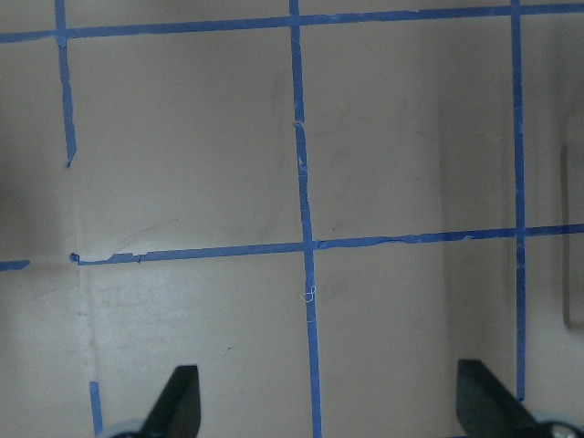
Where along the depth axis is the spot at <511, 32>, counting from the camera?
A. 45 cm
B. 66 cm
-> A. 45 cm
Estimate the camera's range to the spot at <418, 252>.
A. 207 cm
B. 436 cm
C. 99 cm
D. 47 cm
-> D. 47 cm
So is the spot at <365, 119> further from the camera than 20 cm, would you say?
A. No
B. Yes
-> B. Yes
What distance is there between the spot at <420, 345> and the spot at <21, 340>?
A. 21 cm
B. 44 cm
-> B. 44 cm
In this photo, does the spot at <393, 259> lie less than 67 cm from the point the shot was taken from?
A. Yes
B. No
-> A. Yes
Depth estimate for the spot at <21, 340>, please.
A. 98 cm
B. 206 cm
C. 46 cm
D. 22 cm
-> C. 46 cm
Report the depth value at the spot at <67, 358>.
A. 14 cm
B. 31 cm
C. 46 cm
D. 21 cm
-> C. 46 cm
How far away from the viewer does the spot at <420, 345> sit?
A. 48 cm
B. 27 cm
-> A. 48 cm
